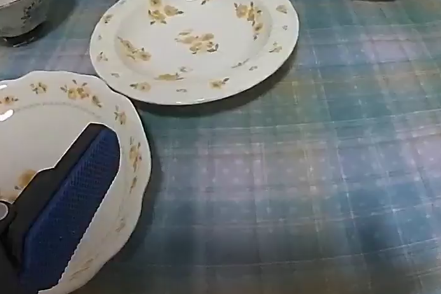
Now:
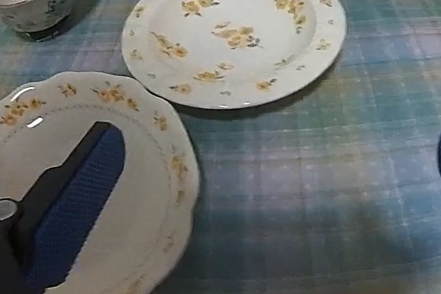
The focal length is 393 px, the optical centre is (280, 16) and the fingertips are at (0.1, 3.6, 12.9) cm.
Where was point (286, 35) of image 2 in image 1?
[243, 41]
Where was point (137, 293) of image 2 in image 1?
[87, 270]
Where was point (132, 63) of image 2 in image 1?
[98, 64]
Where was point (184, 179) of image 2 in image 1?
[138, 166]
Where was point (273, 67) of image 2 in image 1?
[229, 69]
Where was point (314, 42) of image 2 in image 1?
[267, 45]
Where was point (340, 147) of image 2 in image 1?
[291, 144]
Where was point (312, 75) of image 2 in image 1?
[263, 75]
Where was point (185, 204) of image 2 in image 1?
[137, 190]
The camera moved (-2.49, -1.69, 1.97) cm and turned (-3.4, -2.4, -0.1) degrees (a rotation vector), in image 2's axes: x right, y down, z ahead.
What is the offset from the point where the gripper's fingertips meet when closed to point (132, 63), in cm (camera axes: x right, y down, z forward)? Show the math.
In image 1: (98, 64)
Lens distortion: significant, but it mostly cancels in the depth
With the camera's turn undone = (98, 64) rotated by (3.4, 2.4, 0.1) degrees = (118, 40)
Shift in y = 40 - 63 = -23 px
Pixels from centre = 40 - 16 = 24 px
Depth = (focal length * move down - pixels from centre * move ahead) / shift = (393 * (-1.69) - 24 * 1.97) / (-23) = (-664.17 - 47.28) / (-23) = -711.45 / (-23) = 30.9 cm
Right of the camera ~ -12.4 cm
Down from the camera ~ 4.0 cm
From the fingertips = (right, down, depth) - fingertips = (-12.4, 4.0, 30.9) - (0.1, 3.6, 12.9) = (-12.5, 0.4, 18.0) cm
Between the fingers? no
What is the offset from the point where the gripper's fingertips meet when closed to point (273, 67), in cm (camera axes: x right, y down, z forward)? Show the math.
In image 1: (229, 69)
Lens distortion: small
With the camera's turn undone = (229, 69) rotated by (3.4, 2.4, 0.1) degrees = (246, 45)
Shift in x = 246 - 273 = -27 px
Pixels from centre = 246 - 280 = -34 px
Depth = (focal length * move right - pixels from centre * move ahead) / shift = (393 * (-2.49) - (-34) * 1.97) / (-27) = (-978.57 - (-66.98)) / (-27) = -911.59 / (-27) = 33.8 cm
Right of the camera = (x - centre x) * depth / focal length = (273 - 280) * 33.8 / 393 = -0.6 cm
Down from the camera = (y - centre y) * depth / focal length = (67 - 16) * 33.8 / 393 = 4.4 cm
From the fingertips = (right, down, depth) - fingertips = (-0.6, 4.4, 33.8) - (0.1, 3.6, 12.9) = (-0.7, 0.8, 20.9) cm
Between the fingers? no
